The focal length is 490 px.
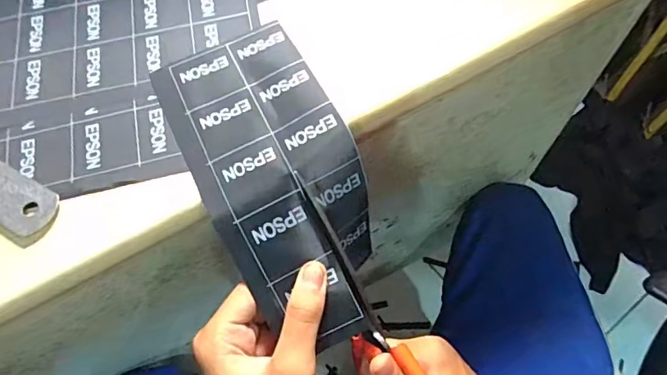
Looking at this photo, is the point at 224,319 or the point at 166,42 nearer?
the point at 224,319

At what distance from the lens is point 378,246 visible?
671mm

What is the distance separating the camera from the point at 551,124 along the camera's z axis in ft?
1.936

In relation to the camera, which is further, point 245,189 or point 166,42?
point 166,42

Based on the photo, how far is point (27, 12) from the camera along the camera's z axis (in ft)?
1.136

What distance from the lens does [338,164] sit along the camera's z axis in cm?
28.3

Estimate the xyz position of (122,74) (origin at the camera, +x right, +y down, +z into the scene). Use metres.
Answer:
(-0.138, -0.074, 0.319)

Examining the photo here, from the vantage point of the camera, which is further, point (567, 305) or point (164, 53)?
point (567, 305)

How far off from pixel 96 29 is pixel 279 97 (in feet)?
0.478

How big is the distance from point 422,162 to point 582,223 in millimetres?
684

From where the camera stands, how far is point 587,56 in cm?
44.8

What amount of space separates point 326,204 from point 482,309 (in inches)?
12.16

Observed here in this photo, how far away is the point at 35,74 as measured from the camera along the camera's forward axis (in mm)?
324

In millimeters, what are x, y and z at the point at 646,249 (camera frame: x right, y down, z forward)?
(626, 124, 973)

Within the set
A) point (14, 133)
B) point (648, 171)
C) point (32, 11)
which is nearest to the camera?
point (14, 133)

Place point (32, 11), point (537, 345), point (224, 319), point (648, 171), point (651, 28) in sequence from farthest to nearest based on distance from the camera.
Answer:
point (648, 171)
point (651, 28)
point (537, 345)
point (32, 11)
point (224, 319)

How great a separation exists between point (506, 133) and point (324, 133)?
0.337 meters

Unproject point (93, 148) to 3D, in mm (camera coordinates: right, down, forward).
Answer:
(-146, -24, 296)

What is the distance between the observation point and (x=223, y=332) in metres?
0.266

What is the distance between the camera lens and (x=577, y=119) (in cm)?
103.2

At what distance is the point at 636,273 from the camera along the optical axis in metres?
0.955

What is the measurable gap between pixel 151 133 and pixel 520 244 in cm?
44.6

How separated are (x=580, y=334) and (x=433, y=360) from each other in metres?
0.261
